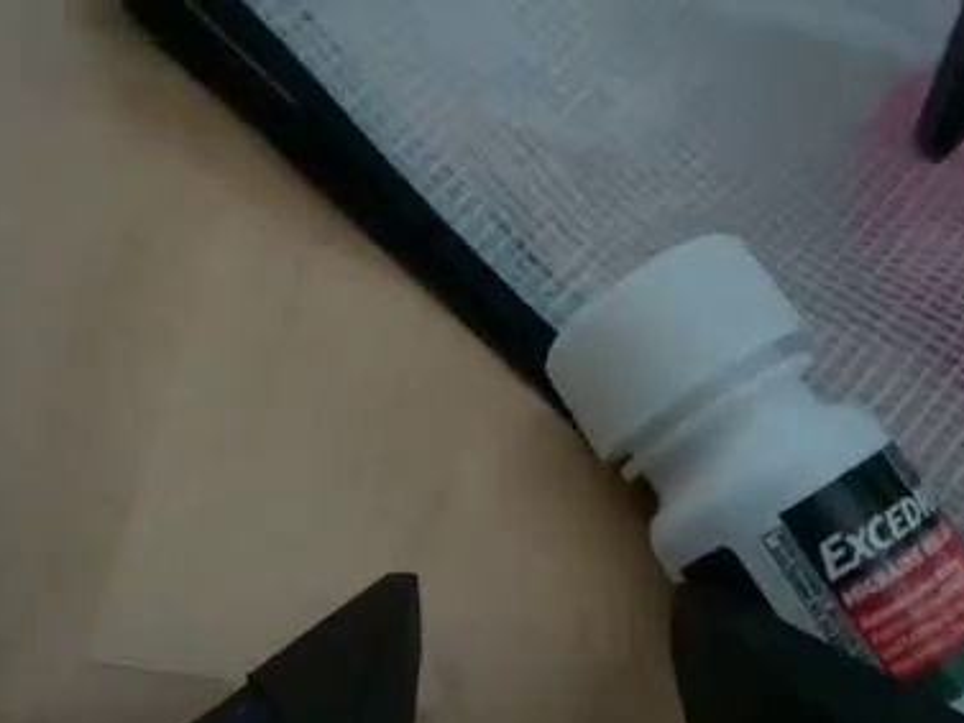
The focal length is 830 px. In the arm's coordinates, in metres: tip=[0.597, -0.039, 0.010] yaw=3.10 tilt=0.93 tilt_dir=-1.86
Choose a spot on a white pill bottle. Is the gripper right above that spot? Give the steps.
White pill bottle: pixel (793, 522)
Going straight down, the gripper lands at: (553, 611)
Offset right in the picture ≈ 0.020 m
Offset up in the picture ≈ 0.004 m
Picture right, in the arm's axes = (cos(yaw), sin(yaw)) = (cos(3.10), sin(3.10)) = (-0.999, 0.042)
Picture up, in the arm's axes = (-sin(yaw), cos(yaw)) = (-0.042, -0.999)
Move = offset right · picture right + offset up · picture up = 0.020 · (-0.999, 0.042) + 0.004 · (-0.042, -0.999) = (-0.020, -0.003) m
Goal = tip + move = (0.597, -0.039) + (-0.020, -0.003) = (0.577, -0.042) m
Distance to move = √((-0.020)² + (-0.003)²) = 0.02022 m
Lined up (within 0.02 m)? 0.02022 ≥ 0.02, so no
